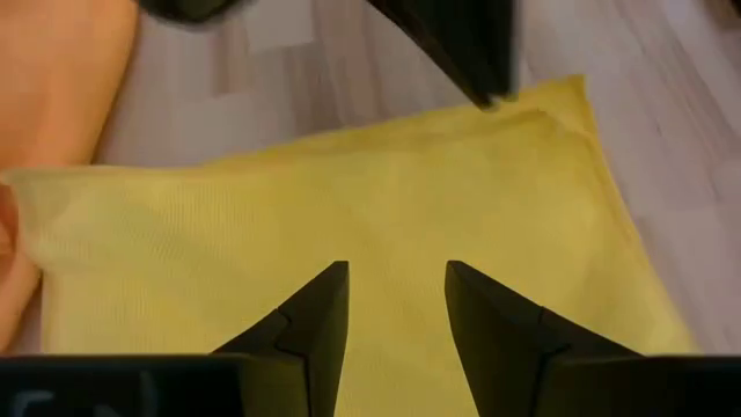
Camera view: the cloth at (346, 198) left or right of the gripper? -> left
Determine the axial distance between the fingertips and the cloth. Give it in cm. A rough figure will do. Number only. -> 9
